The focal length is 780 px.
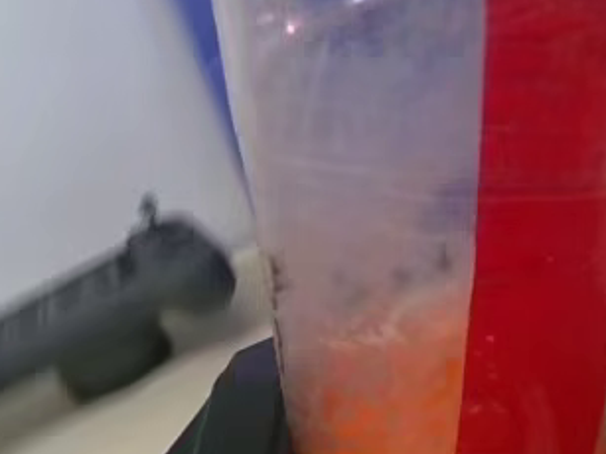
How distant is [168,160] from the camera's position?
0.48m

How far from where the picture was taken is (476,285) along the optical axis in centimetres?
5.9

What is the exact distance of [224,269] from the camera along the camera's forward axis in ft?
1.33

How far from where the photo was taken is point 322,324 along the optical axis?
0.06 metres

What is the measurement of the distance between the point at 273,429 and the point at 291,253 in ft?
0.06

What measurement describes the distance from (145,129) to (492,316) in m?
0.43

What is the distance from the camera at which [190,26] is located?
1.247ft

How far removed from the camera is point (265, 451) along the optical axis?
0.07 metres

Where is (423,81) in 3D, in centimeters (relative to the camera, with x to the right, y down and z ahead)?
(0.9, -1.0, 5.7)

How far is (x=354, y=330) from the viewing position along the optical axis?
6.3 cm

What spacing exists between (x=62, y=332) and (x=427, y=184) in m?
0.37

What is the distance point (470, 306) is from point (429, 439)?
0.01 m

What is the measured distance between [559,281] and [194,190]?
43.5 cm

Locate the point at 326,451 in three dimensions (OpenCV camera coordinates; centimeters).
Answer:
(0.2, 2.0, 6.9)

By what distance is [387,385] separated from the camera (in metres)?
0.06

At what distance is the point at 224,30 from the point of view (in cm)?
6.3

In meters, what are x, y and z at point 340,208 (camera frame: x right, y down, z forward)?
(0.003, -0.001, 0.060)
